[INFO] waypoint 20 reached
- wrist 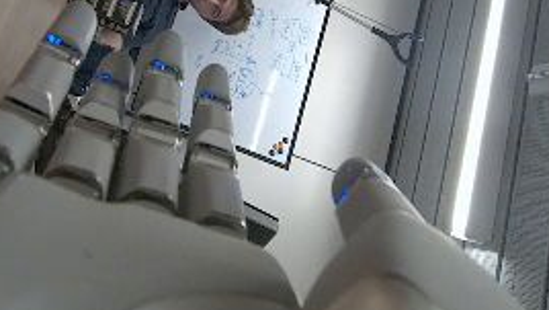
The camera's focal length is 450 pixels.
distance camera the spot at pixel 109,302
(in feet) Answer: 0.2 ft
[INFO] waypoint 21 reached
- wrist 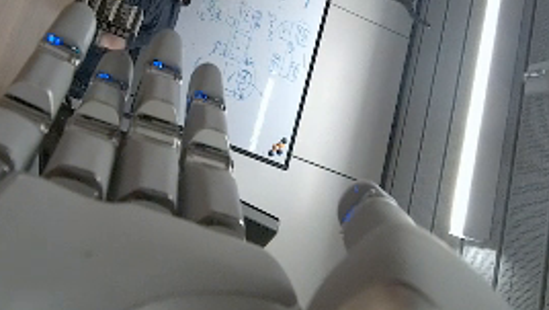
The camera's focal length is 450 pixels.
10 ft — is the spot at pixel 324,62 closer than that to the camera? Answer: yes
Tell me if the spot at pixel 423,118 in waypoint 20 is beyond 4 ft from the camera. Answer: yes
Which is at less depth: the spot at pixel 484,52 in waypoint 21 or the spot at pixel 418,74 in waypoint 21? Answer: the spot at pixel 484,52 in waypoint 21
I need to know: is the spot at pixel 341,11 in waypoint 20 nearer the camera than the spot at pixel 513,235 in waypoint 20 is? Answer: no
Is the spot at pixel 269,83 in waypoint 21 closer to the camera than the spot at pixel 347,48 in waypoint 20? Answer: yes
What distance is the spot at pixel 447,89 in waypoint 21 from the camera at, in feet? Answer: 7.6 ft
